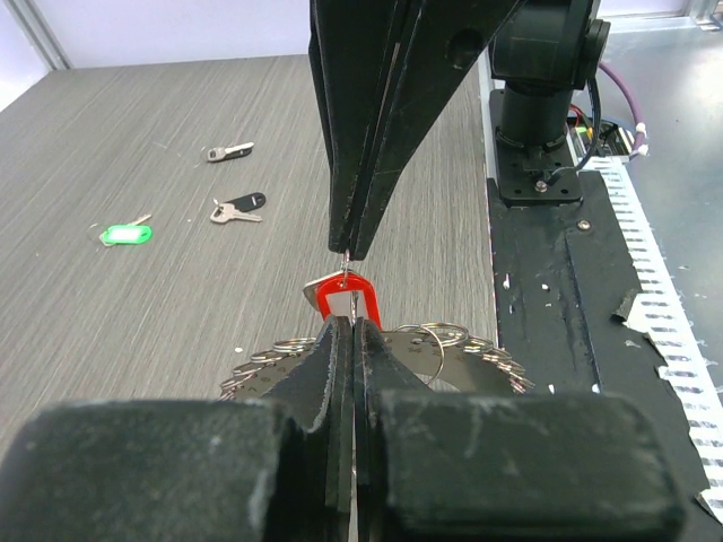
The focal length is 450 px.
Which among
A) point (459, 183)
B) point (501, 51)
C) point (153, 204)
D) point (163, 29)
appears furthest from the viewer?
point (163, 29)

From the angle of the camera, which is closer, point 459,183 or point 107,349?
point 107,349

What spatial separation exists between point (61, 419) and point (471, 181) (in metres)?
0.43

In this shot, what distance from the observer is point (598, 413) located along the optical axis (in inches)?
1.33

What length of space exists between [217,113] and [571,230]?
0.45 m

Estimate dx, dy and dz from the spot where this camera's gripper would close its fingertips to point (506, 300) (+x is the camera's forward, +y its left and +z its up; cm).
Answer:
(18.2, -11.1, -0.2)

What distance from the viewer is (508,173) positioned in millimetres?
415

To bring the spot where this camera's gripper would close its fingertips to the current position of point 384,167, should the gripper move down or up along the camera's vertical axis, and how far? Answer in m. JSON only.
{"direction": "up", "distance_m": 0.049}

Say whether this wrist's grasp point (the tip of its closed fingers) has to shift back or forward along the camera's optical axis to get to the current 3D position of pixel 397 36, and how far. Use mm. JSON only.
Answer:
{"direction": "back", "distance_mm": 47}

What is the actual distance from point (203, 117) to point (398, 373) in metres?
0.57

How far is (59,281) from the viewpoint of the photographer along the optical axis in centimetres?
40.3

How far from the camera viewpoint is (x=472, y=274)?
351mm

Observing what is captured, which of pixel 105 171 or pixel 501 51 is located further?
pixel 105 171

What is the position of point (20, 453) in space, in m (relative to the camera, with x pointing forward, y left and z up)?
(0.032, 0.025, -0.013)

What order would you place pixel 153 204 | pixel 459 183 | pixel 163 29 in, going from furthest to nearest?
pixel 163 29 → pixel 153 204 → pixel 459 183

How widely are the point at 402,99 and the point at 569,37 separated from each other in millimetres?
296

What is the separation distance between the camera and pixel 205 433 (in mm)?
33

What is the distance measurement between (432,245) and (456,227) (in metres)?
0.03

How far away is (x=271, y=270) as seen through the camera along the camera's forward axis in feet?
1.25

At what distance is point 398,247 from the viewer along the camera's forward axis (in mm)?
381

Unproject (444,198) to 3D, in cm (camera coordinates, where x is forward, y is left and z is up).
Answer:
(41.6, -7.7, 7.1)

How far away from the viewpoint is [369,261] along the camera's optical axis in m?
0.37

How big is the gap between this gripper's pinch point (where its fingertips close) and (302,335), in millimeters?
191

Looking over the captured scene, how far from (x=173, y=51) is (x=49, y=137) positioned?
25.5 centimetres

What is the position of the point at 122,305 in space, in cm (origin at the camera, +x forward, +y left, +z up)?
(37.5, 20.4, -2.7)

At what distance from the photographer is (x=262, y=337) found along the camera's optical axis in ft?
1.10
